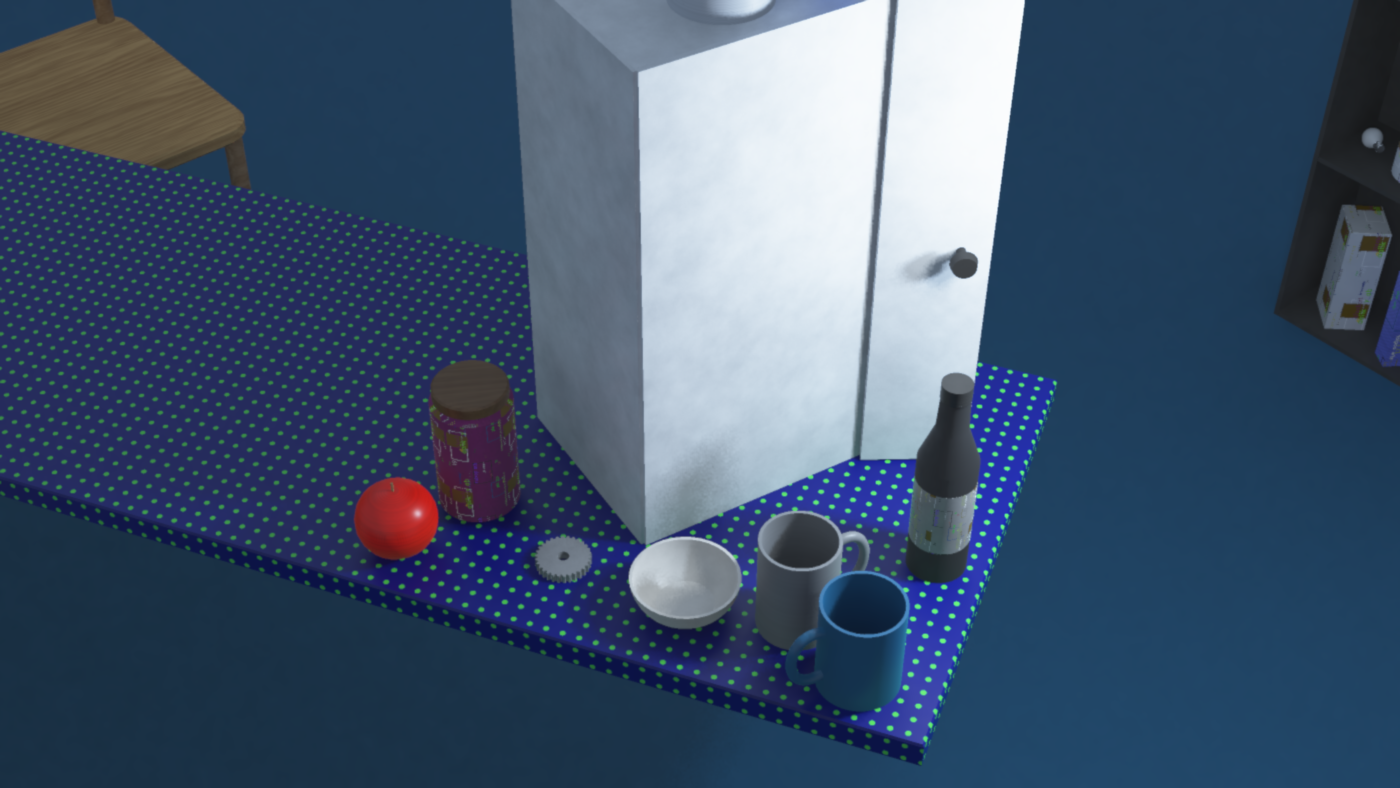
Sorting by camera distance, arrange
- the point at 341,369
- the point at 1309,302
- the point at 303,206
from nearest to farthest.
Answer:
1. the point at 341,369
2. the point at 303,206
3. the point at 1309,302

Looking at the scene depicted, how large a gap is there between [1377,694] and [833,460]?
1.08 meters

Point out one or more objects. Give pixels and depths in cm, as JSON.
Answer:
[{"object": "mug", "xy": [795, 588], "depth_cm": 178.0}, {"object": "bottle", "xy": [944, 488], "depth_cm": 181.9}]

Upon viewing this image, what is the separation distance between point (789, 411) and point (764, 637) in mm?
233

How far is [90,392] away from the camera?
2.11 meters

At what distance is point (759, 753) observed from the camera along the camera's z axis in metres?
2.59

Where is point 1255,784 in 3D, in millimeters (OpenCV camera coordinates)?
(726, 510, 2555)

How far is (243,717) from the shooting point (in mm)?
2628

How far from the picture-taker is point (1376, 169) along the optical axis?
3.06 meters

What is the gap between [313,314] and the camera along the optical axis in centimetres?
221.0

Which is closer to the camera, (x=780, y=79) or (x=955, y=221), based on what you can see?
(x=780, y=79)

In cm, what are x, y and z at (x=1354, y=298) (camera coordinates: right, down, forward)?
(107.5, -15.7, 321.3)

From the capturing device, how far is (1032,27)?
400.5cm

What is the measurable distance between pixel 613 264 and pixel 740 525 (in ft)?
1.12

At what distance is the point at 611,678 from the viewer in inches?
105.66

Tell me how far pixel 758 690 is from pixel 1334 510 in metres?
1.46

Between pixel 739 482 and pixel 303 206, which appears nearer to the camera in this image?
pixel 739 482

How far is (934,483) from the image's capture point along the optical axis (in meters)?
1.82
